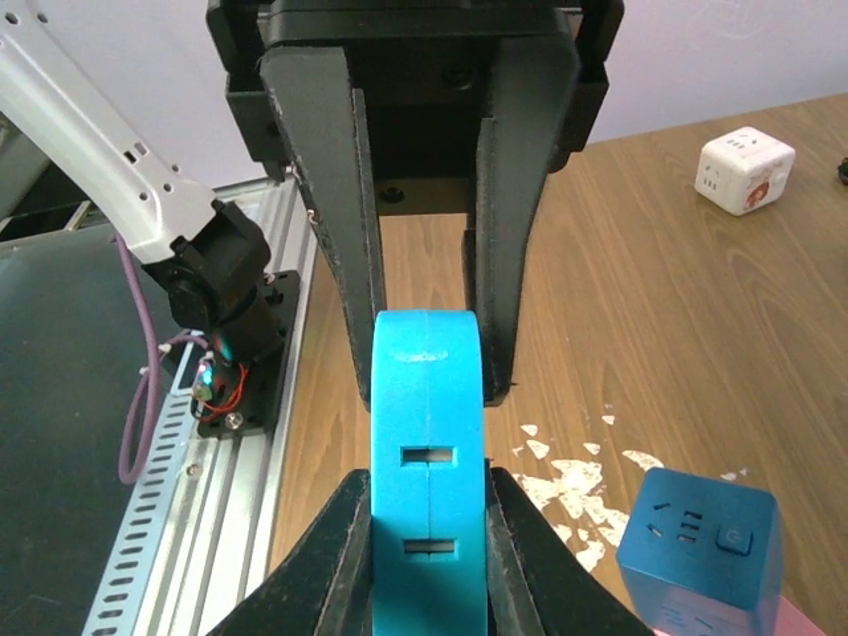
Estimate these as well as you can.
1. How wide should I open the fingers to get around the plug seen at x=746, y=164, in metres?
0.083 metres
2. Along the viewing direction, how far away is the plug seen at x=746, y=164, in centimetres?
46.1 centimetres
